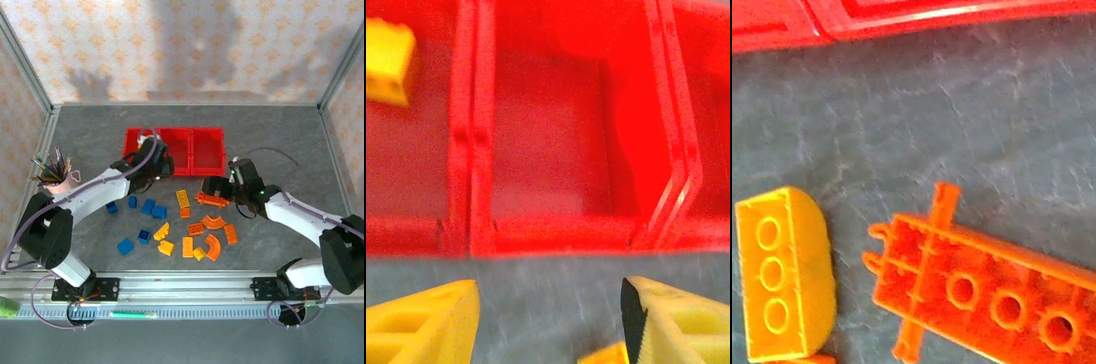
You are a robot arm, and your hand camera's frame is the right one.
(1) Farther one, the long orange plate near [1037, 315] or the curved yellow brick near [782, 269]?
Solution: It's the curved yellow brick.
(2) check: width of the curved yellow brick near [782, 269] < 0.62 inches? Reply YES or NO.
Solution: NO.
